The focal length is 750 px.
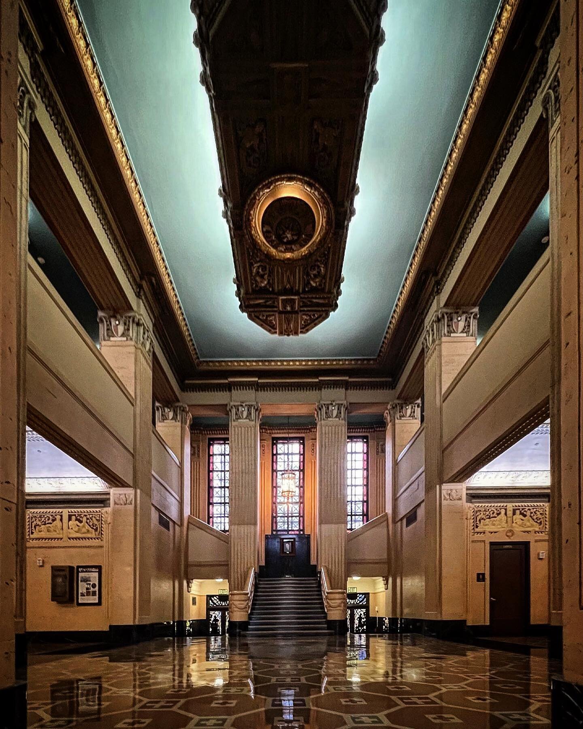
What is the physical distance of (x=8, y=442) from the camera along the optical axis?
4.06m

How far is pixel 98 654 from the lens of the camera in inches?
412

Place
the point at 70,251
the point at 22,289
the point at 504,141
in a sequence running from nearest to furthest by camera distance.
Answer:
the point at 22,289
the point at 504,141
the point at 70,251

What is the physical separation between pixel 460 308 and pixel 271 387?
7391mm

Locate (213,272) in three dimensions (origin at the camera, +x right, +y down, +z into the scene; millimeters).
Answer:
(-1390, -1632, 13289)

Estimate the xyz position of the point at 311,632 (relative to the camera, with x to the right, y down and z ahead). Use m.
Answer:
(0.42, 5.70, 15.87)

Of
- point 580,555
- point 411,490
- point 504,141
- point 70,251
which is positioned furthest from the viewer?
point 411,490

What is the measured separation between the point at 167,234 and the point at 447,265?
14.9 feet

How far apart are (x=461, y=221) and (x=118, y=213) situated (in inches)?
196

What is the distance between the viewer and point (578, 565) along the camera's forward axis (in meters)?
3.97

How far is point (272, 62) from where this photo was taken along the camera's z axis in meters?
7.35

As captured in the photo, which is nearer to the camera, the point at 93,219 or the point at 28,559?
the point at 93,219

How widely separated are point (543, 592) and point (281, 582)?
7.40 metres

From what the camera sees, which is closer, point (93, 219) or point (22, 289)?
point (22, 289)

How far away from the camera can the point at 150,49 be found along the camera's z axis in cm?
776

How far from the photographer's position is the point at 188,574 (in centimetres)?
1888

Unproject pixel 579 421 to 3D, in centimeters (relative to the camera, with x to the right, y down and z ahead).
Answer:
(158, 31, 407)

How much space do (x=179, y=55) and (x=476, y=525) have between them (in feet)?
33.2

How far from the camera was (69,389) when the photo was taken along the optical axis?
9219mm

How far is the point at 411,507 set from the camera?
16.1m

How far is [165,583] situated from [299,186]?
35.6 feet

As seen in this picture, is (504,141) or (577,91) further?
(504,141)

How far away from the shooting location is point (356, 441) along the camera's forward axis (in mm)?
23953
